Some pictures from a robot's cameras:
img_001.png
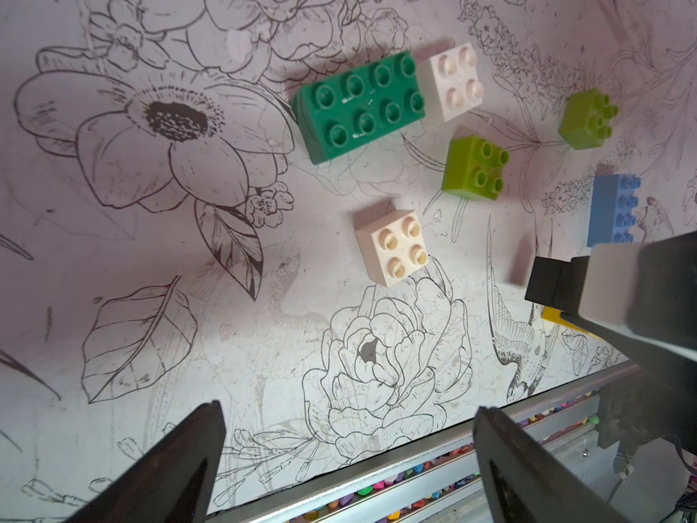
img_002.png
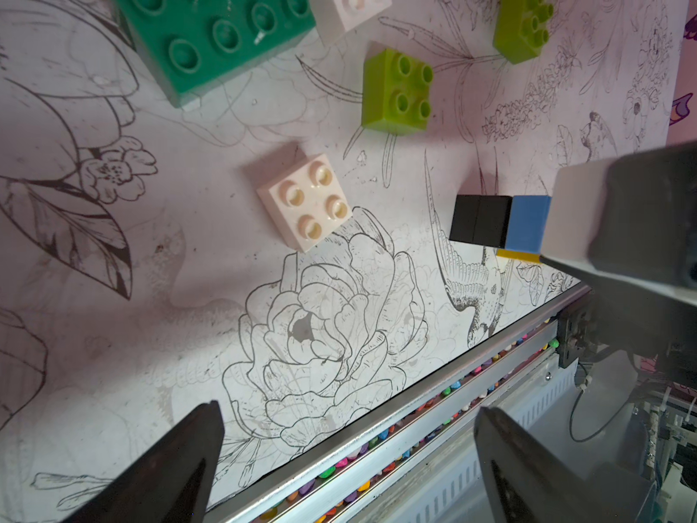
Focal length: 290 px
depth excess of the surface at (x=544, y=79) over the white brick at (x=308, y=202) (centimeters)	11.8
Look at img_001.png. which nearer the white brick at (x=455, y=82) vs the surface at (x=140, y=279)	surface at (x=140, y=279)
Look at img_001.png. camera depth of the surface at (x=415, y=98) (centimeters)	15.1
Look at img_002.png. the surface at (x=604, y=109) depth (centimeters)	32.0
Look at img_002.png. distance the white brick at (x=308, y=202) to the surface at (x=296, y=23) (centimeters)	6.5
